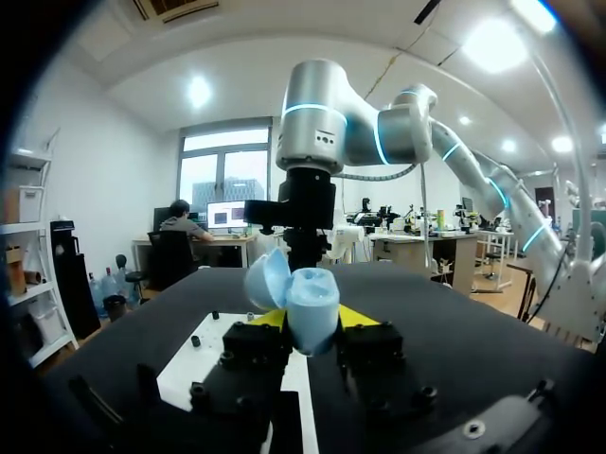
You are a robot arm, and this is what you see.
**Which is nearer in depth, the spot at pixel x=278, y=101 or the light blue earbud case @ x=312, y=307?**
light blue earbud case @ x=312, y=307

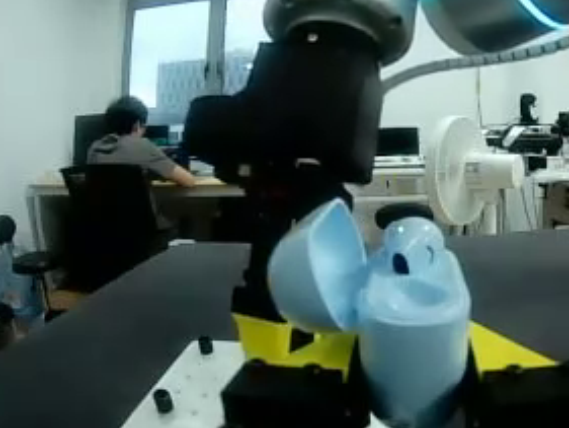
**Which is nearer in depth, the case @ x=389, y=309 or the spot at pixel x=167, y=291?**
case @ x=389, y=309

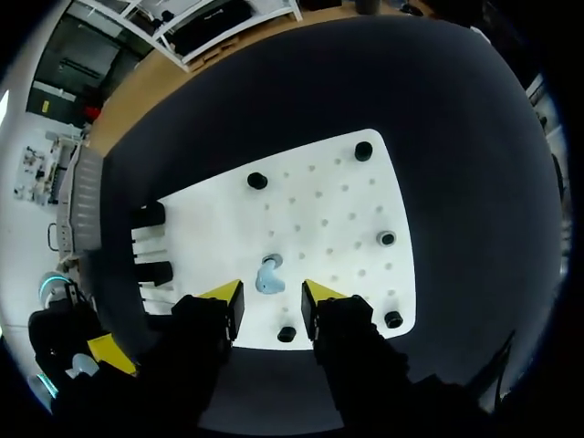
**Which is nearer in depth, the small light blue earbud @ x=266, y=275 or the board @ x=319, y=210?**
small light blue earbud

